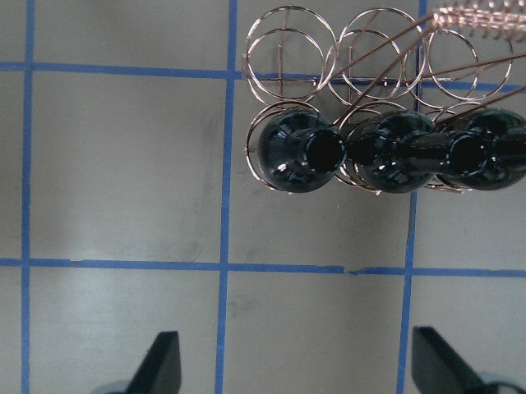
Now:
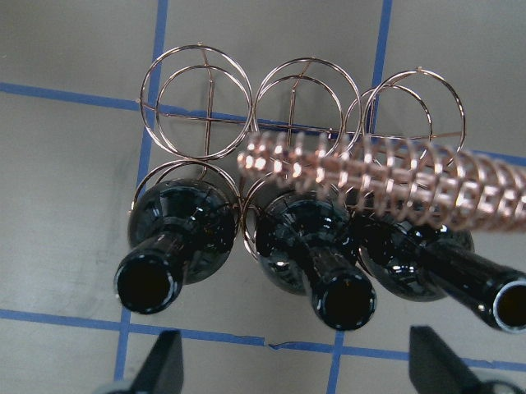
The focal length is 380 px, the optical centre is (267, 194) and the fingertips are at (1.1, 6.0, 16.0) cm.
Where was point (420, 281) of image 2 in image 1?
[496, 169]
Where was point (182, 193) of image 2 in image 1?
[296, 117]
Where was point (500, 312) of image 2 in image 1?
out of view
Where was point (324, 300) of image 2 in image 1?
[453, 151]
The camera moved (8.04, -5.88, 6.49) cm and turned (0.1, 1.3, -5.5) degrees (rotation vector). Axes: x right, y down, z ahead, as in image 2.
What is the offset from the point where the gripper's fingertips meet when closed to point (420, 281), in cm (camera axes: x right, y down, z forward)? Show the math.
Same point in image 1: (496, 169)
Lens distortion: small
Corrected for the turn = (496, 169) rotated by (-0.1, -1.3, 5.5) degrees = (486, 191)
Disparity in y = 191 − 281 = -90 px
Pixels from centre = 191 − 194 = -3 px
Depth = (focal length × move down − pixels from centre × move ahead) / disparity = (380 × (-5.88) − (-3) × 6.49) / (-90) = (-2234.4 − (-19.47)) / (-90) = -2214.93 / (-90) = 24.6 cm
Right of the camera = (x − centre x) × depth / focal length = (420 − 267) × 24.6 / 380 = 9.9 cm
Down from the camera = (y − centre y) × depth / focal length = (281 − 194) × 24.6 / 380 = 5.6 cm
Offset = (right, down, depth) − fingertips = (9.9, 5.6, 24.6) − (1.1, 6.0, 16.0) = (8.8, -0.4, 8.6) cm
Between the fingers? no
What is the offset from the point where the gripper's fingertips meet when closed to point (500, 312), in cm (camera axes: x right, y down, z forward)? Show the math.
Same point in image 1: out of view, so can't triangulate
Depth ≈ 16.9 cm
Right of the camera = (x − centre x) × depth / focal length = (500 − 267) × 16.9 / 380 = 10.4 cm
Down from the camera = (y − centre y) × depth / focal length = (312 − 194) × 16.9 / 380 = 5.2 cm
Offset = (right, down, depth) − fingertips = (10.4, 5.2, 16.9) − (1.1, 6.0, 16.0) = (9.3, -0.8, 0.9) cm
Between the fingers? no
